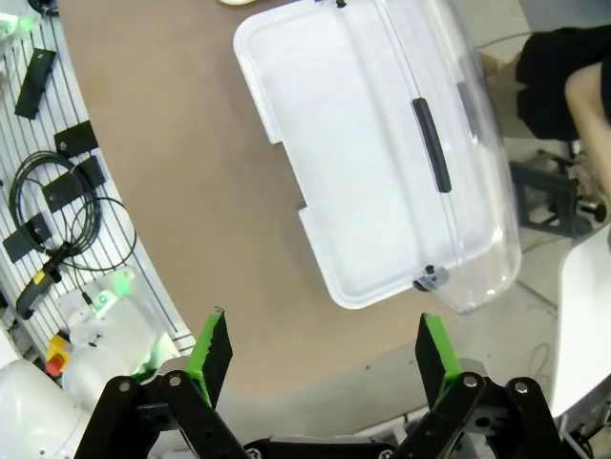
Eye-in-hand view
Estimate the camera's range to the surface at [66, 70].
(A) 1.1 meters
(B) 0.5 meters
B

Can you tell if the surface at [543, 212] is more than 0.7 meters away from the camera?
(A) No
(B) Yes
B

Is the surface at [534, 307] more remote from the camera than the surface at [88, 30]?
(A) Yes
(B) No
A

the camera and the surface at [496, 42] less than 2 meters apart?
(A) Yes
(B) No
A

Looking at this photo, what's the depth of the surface at [460, 238]?
(A) 0.5 meters
(B) 0.8 meters
A

Depth to the surface at [545, 247], please.
(A) 1.5 meters
(B) 7.3 meters
(C) 3.3 meters
A

What distance is there between the surface at [66, 70] and the surface at [88, 30]?
(A) 0.2 meters
(B) 2.1 meters
(C) 0.4 meters
(D) 1.0 meters
A

Give the 3D distance separating the surface at [543, 212] and the surface at [460, 238].
(A) 1.3 meters
(B) 0.7 meters
A

